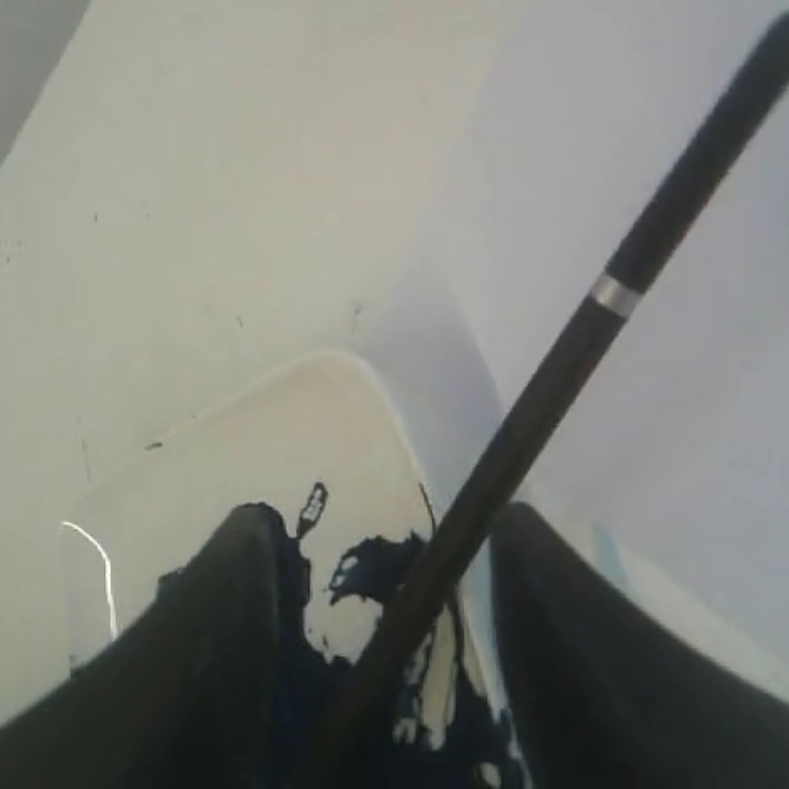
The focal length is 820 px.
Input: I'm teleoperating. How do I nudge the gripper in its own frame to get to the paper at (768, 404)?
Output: 8.6 cm right, 0.0 cm up and 6.2 cm forward
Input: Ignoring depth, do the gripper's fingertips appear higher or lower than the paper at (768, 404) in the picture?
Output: lower
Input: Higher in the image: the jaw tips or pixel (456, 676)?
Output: the jaw tips
